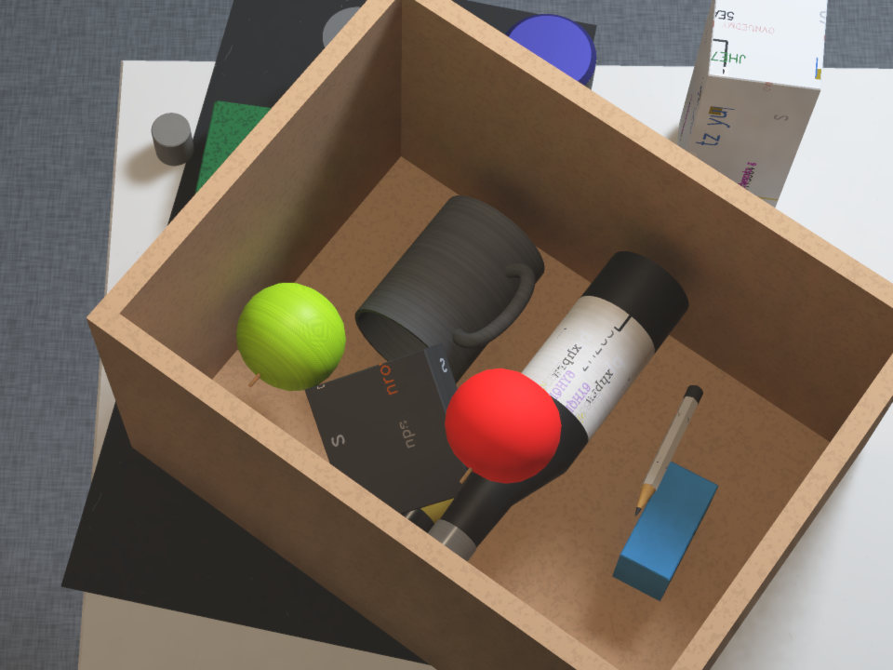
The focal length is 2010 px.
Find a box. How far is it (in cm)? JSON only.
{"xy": [393, 429], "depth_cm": 127.0}
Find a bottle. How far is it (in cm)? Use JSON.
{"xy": [578, 381], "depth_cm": 124.2}
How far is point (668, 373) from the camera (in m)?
1.39
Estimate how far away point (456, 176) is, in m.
1.42
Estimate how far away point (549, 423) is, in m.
1.15
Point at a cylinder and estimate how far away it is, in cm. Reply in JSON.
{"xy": [172, 139], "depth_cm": 142.1}
